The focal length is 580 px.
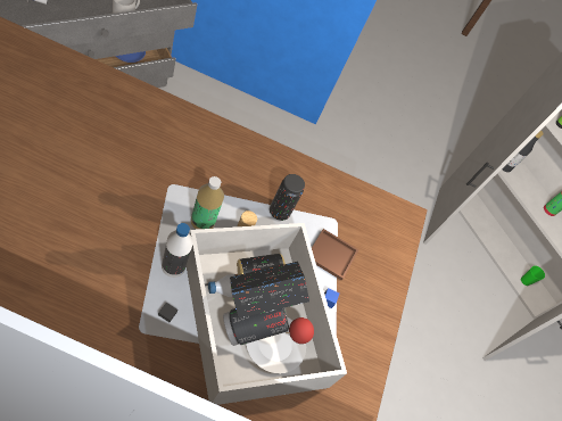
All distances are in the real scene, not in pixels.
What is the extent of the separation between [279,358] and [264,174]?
56.2 centimetres

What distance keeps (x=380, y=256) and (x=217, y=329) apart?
53.4 centimetres

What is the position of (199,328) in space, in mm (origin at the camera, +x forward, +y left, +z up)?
(1353, 194, -281)

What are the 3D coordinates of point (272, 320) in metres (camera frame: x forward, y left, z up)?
(1.319, 0.020, -0.254)

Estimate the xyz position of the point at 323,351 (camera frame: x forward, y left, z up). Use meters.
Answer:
(1.394, -0.103, -0.342)

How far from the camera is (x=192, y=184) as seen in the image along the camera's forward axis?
161.3 centimetres

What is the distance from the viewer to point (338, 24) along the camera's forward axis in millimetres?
2442

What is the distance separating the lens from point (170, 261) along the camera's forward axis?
4.522ft

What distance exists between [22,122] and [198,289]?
71.6cm

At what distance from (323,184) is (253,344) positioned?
22.43 inches

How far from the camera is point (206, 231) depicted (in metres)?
1.403

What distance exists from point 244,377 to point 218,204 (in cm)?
42.9

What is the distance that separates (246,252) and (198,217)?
160mm

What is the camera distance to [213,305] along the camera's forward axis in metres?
1.428

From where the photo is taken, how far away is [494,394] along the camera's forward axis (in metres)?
2.356

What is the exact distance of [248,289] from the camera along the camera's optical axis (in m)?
1.266

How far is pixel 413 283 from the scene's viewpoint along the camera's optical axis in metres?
2.542

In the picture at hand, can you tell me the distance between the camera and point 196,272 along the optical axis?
135.5 cm
